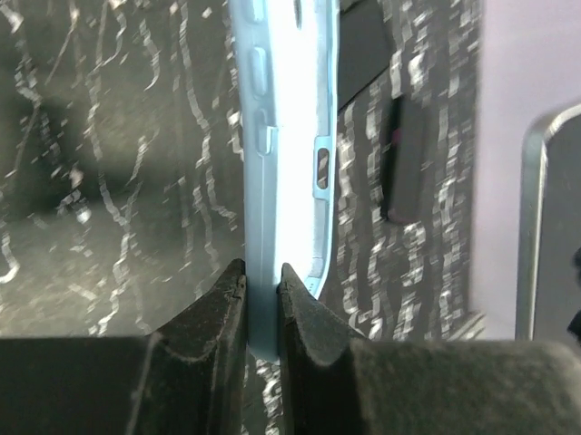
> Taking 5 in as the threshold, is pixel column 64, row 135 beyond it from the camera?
Yes
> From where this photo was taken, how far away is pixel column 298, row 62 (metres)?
0.133 m
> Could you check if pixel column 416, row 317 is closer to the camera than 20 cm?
No
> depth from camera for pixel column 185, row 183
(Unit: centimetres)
26.7 cm
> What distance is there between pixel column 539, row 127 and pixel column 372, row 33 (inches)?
13.1 in
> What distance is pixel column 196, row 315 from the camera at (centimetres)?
8.9 cm
